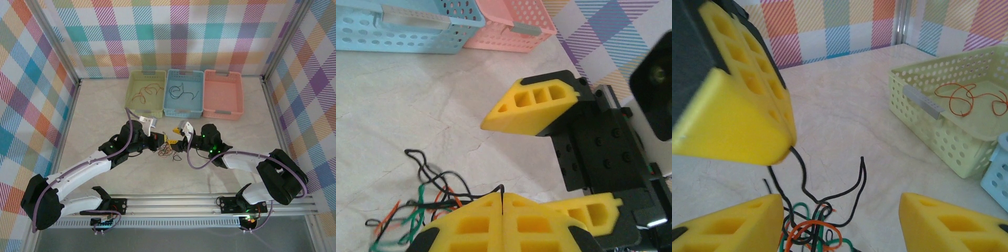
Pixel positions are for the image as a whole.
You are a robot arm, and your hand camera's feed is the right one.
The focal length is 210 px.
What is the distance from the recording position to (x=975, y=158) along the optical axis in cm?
24.7

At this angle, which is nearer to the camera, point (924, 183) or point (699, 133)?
point (699, 133)

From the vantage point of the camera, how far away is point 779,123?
81mm

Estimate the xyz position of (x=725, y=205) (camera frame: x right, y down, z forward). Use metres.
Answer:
(-0.145, 0.103, 0.265)

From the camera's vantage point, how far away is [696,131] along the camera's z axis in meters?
0.06

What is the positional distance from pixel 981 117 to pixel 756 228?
42.5 cm

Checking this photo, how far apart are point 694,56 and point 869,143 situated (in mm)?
301

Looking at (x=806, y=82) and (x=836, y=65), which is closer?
(x=806, y=82)

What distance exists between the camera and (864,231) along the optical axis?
0.23 m

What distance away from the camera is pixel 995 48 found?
432 millimetres

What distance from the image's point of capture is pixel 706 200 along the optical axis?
0.893 ft

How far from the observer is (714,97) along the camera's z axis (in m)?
0.06

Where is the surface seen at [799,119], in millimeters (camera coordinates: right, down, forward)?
(-75, -13, 403)

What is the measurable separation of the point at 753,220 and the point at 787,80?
20.04 inches

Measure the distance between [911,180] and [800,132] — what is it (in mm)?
202

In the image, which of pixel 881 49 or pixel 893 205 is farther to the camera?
pixel 881 49

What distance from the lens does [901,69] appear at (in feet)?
1.23
